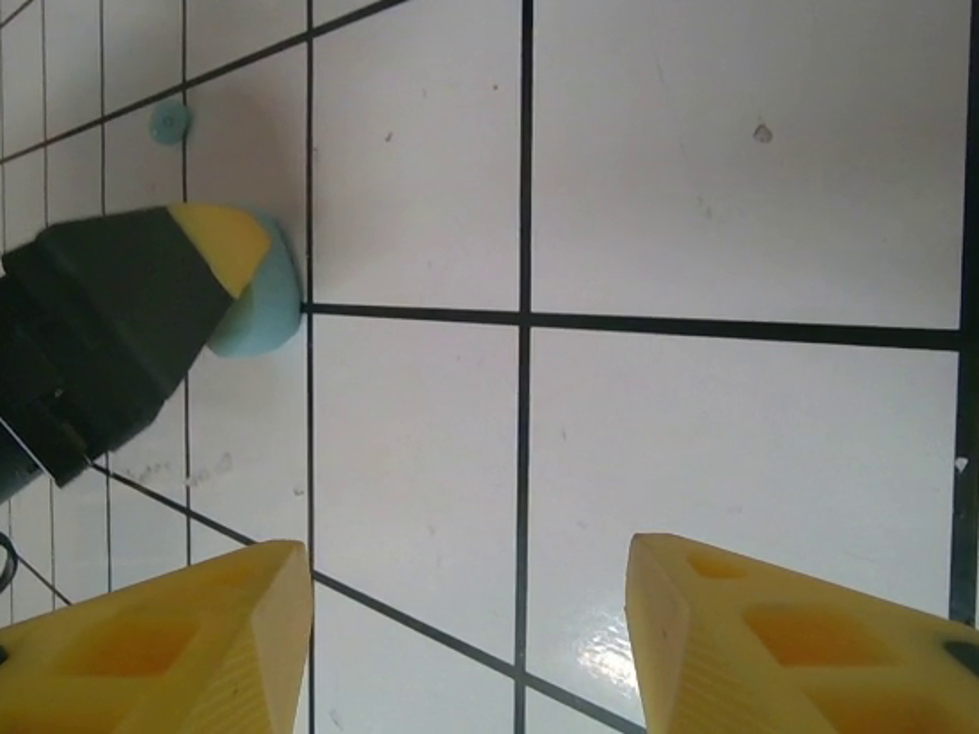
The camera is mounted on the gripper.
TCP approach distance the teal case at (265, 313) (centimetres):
15.6
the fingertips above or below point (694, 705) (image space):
above
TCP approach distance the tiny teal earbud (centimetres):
25.3
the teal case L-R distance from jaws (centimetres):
left by 6.9
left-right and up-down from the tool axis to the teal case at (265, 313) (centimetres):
left by 6.9 / down by 3.9
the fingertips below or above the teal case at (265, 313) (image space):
below
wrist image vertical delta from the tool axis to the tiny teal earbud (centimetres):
up by 0.9
